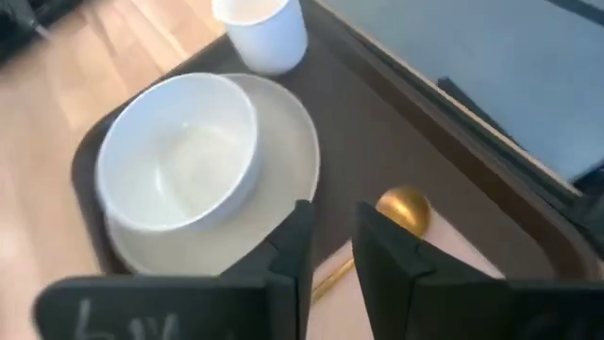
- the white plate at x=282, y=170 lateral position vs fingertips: 30 mm to the left
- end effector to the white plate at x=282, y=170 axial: 195 mm
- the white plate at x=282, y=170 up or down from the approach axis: down
